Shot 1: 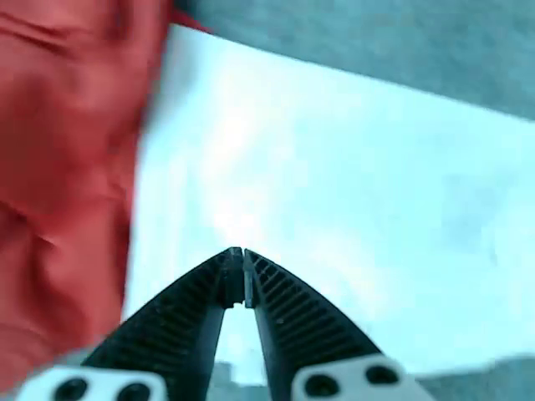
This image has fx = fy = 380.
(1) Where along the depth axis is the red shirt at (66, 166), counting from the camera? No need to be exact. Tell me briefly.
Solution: 16 cm.
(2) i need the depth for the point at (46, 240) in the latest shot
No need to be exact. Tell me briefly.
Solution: 17 cm from the camera.
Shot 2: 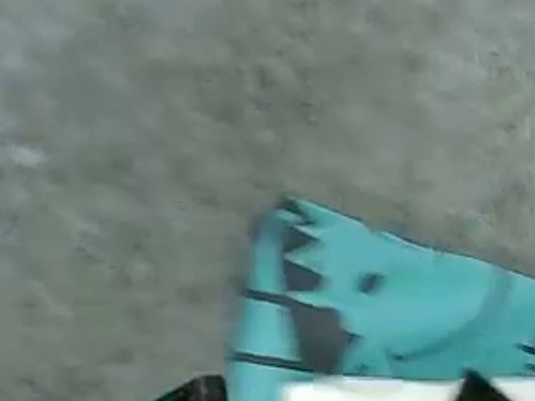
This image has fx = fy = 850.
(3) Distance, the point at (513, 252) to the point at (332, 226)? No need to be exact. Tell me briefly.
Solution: Looks like 9 cm.
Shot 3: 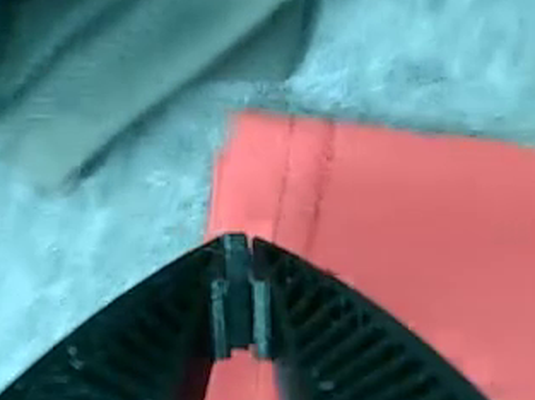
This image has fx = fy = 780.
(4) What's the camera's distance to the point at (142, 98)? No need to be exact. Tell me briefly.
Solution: The camera is 12 cm from the point at (142, 98).
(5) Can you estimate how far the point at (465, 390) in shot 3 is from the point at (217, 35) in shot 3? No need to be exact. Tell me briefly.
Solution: Roughly 6 cm in a straight line.
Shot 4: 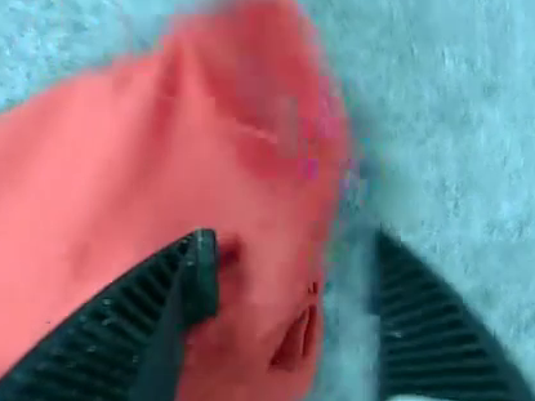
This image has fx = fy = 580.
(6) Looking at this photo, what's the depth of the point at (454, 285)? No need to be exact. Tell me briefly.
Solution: About 21 cm.
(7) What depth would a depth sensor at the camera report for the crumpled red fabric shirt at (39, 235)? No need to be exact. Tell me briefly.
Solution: About 16 cm.
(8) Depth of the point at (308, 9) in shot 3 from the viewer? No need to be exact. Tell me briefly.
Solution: Depth: 14 cm.
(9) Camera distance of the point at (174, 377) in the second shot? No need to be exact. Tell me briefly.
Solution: It's roughly 27 cm from the lens.
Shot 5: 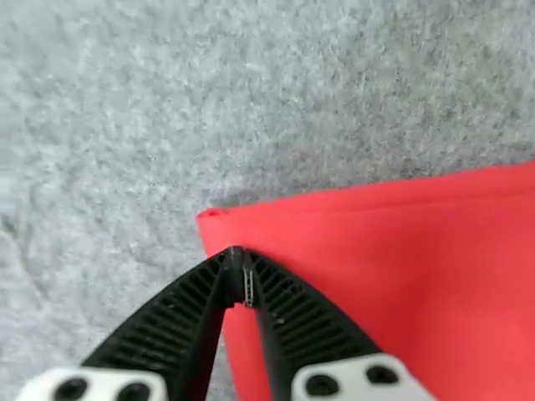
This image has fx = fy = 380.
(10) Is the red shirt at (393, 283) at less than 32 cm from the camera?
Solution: yes
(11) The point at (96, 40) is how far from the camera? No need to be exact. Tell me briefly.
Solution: Roughly 12 cm from the viewpoint.
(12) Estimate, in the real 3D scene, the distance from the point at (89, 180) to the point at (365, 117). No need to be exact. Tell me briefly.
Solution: It's about 10 cm.
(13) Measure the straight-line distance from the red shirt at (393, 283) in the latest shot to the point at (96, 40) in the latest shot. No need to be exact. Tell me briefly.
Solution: It comes to 13 cm.
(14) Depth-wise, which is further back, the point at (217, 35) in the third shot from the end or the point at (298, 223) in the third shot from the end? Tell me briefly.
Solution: The point at (298, 223) in the third shot from the end is further.
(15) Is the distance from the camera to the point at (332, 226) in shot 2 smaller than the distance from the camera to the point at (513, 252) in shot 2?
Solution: yes
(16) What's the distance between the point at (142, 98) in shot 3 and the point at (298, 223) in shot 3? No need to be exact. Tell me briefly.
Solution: Looks like 4 cm.
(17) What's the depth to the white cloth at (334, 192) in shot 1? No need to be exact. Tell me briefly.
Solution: It's 19 cm away.
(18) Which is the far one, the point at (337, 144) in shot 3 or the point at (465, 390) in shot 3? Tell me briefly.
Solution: That would be the point at (337, 144) in shot 3.
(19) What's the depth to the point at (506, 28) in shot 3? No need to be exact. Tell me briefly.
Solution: Roughly 14 cm.
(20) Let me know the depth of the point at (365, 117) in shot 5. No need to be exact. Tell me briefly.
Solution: 14 cm.
